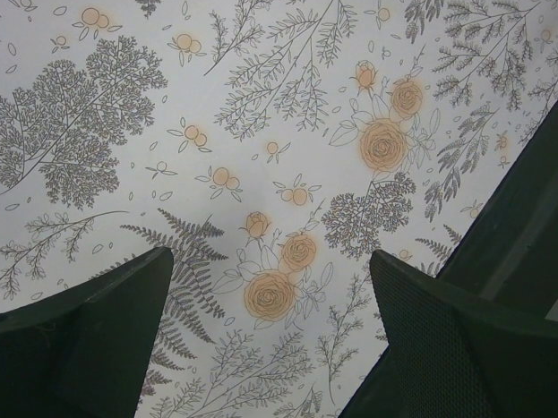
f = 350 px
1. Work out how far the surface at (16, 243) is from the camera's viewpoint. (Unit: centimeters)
22.8 centimeters
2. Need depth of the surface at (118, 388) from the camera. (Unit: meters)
0.099 meters
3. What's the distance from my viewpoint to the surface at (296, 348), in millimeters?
281 millimeters
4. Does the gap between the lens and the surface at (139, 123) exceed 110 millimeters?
Yes
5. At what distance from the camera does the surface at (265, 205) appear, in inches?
10.3 inches
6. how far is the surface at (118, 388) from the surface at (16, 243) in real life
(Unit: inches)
7.3 inches
